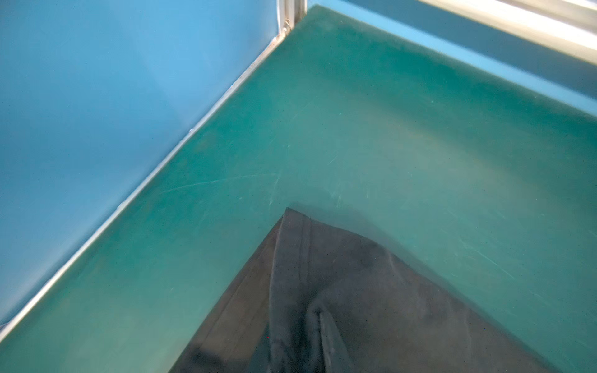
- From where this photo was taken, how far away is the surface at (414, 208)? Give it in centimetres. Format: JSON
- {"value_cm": 19.7}
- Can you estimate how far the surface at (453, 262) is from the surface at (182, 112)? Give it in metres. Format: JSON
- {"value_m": 0.308}
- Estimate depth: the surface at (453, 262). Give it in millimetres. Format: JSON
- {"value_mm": 180}
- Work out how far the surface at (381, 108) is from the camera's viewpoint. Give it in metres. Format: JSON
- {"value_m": 0.238}
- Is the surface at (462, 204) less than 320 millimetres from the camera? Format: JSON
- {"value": true}
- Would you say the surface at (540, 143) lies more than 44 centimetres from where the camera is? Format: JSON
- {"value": false}
